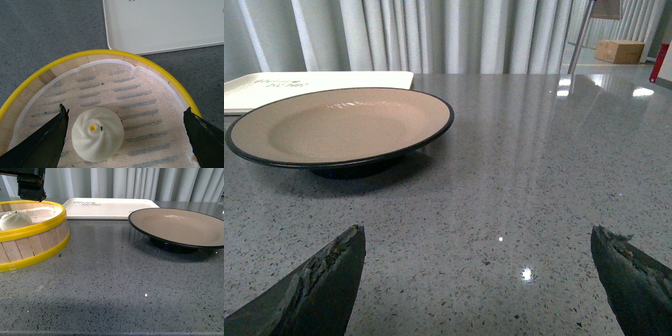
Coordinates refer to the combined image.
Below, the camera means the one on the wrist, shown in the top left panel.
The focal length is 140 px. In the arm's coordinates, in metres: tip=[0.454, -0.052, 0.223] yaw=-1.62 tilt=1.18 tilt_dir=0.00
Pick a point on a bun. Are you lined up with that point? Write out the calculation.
Bun: pixel (97, 134)
Spot straight below the gripper: (125, 139)
Gap right in the picture ~ -0.025 m
Gap up in the picture ~ -0.001 m
Picture right, in the arm's axes = (cos(yaw), sin(yaw)) = (cos(-1.62), sin(-1.62)) = (-0.049, -0.999)
Picture up, in the arm's axes = (-sin(yaw), cos(yaw)) = (0.999, -0.049)
Move = gap right * picture right + gap up * picture up = -0.025 * (-0.049, -0.999) + (-0.001) * (0.999, -0.049) = (0.000, 0.025) m
Goal = tip + move = (0.454, -0.052) + (0.000, 0.025) = (0.454, -0.027) m
Distance to move = sqrt(0.000**2 + 0.025**2) = 0.025 m
Lined up (within 0.02 m)? 0.025 >= 0.02, so no
